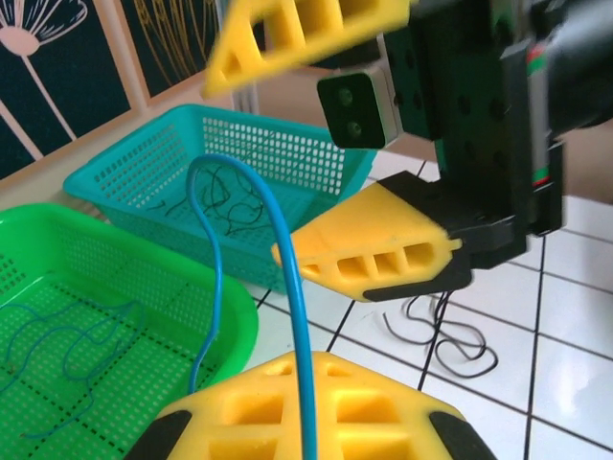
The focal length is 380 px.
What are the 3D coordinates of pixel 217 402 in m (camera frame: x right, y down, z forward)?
(-0.016, 0.031, 0.068)

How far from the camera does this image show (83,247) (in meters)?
0.44

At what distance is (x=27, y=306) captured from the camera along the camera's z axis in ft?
1.50

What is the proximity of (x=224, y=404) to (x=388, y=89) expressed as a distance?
162mm

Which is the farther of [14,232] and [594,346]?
[14,232]

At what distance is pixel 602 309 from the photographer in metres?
0.44

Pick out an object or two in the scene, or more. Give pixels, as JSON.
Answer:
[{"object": "thin blue flexible cable", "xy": [303, 364]}]

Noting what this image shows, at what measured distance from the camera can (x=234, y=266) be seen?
440mm

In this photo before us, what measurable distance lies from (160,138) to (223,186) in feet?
0.40

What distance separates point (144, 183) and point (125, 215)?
15.8 cm

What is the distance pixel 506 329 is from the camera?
426 millimetres

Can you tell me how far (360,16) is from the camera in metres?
0.10

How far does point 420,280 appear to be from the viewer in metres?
0.14

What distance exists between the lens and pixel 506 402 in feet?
1.20

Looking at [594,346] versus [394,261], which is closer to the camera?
[394,261]

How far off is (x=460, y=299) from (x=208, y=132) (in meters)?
0.47

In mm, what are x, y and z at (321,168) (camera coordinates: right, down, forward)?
(25, -98, 579)

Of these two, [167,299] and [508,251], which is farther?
[167,299]
